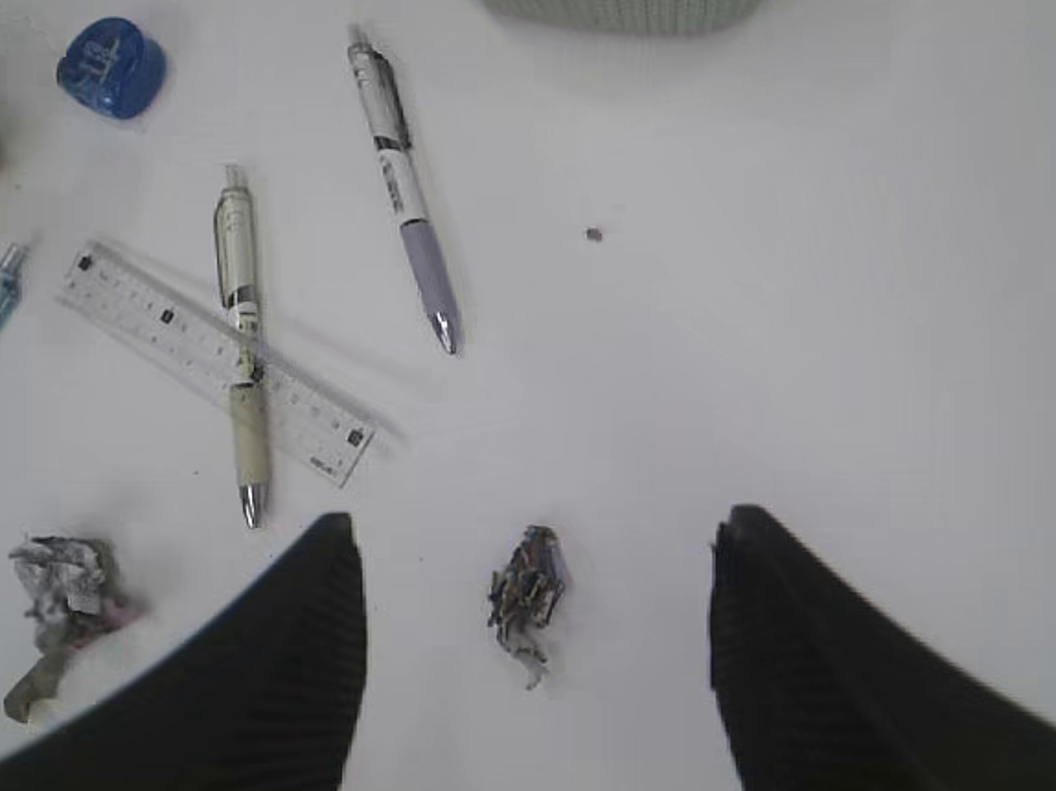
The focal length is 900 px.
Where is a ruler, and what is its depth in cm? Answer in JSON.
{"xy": [319, 427], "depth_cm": 33.7}
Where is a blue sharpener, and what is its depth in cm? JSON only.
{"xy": [109, 68], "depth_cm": 38.4}
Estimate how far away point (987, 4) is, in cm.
34.8
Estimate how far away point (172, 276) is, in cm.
37.8
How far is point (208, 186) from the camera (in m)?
0.384
